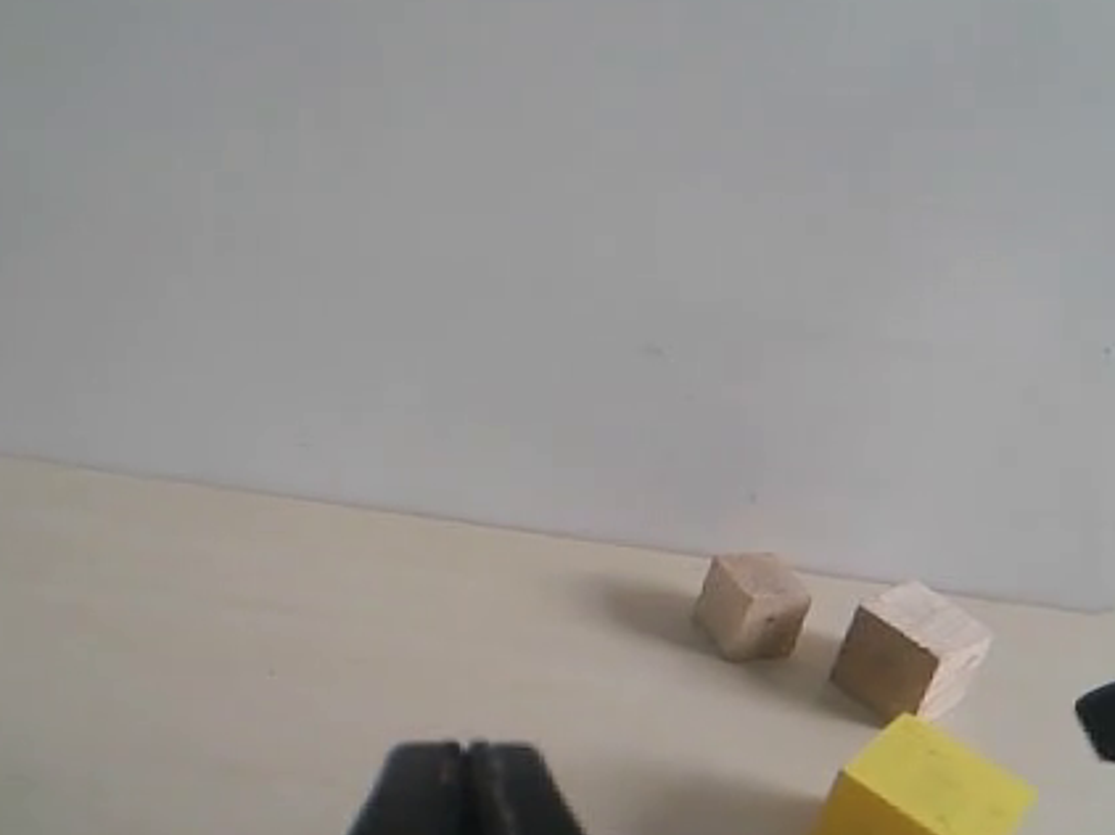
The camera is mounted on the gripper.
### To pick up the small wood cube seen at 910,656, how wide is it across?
Maybe 68 millimetres.

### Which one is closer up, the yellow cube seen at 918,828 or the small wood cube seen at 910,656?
The yellow cube is closer to the camera.

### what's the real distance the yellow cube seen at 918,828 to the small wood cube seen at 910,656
146 millimetres

